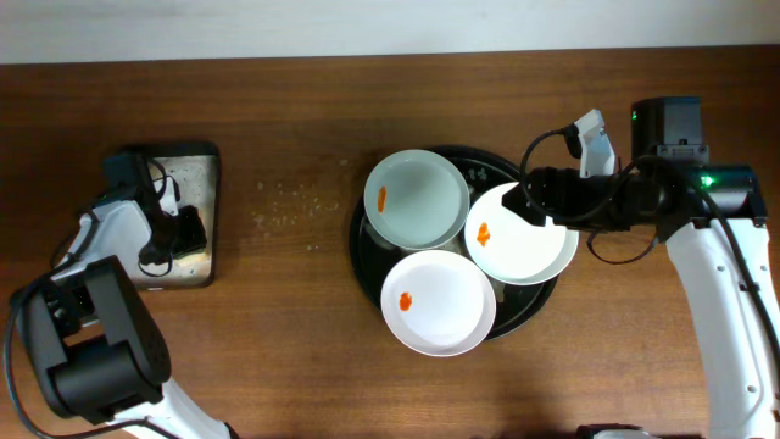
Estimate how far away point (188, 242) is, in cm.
85.2
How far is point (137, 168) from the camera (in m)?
0.767
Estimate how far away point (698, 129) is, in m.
0.531
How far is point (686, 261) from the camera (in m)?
0.473
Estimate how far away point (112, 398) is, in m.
0.492
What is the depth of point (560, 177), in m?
0.618
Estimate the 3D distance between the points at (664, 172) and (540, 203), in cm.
14.9
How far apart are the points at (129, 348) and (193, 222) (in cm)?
39.4
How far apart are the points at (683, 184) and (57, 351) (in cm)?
55.3
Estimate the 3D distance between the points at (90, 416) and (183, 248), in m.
0.378
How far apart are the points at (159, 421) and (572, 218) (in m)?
0.480
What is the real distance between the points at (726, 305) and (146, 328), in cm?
49.2
